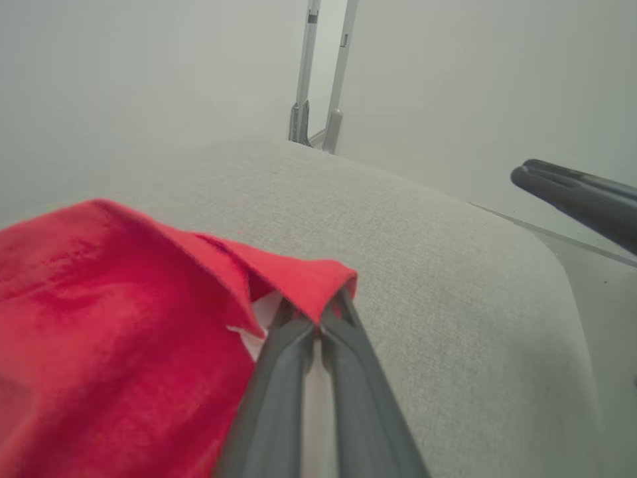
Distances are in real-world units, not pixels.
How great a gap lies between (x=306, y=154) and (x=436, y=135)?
0.588 m

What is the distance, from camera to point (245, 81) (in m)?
0.827

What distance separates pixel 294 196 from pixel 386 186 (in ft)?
0.436

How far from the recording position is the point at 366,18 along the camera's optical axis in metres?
0.861

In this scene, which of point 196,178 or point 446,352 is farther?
point 196,178

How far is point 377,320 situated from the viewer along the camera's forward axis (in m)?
0.232

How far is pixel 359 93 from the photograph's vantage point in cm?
101.1

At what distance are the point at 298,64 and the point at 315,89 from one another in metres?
0.090

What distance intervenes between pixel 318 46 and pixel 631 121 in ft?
2.707

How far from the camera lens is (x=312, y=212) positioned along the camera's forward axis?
33.7 centimetres

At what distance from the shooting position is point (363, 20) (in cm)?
86.9

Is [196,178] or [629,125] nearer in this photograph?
[196,178]

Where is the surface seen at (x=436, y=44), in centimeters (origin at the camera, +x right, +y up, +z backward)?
(29.1, 47.8, -80.0)

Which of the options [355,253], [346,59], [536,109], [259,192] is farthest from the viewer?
[346,59]

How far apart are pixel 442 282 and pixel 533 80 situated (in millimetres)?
727

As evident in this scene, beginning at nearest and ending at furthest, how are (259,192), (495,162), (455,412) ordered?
(455,412) < (259,192) < (495,162)

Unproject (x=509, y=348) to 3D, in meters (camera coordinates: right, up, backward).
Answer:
(0.145, -0.083, -0.237)

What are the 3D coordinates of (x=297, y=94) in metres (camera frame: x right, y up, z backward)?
(-0.065, 0.477, -1.092)

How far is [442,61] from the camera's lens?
2.662ft

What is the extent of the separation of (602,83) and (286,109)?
83.0 centimetres

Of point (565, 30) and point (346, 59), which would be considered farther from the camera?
point (346, 59)

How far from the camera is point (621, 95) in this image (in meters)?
0.689

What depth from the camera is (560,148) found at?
2.563 ft
